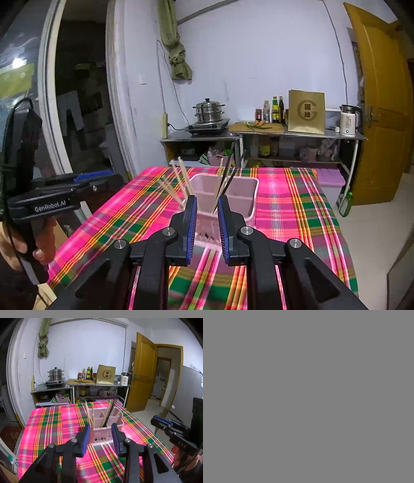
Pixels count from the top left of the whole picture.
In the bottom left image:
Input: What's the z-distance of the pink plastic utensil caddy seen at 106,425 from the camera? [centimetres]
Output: 31.4 centimetres
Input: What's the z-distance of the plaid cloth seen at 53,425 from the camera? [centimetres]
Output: 38.4 centimetres
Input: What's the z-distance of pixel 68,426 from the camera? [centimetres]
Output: 40.6 centimetres
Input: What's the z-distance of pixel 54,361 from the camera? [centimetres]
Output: 115.3 centimetres
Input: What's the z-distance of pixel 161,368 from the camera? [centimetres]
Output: 256.0 centimetres
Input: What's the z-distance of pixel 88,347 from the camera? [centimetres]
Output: 123.3 centimetres
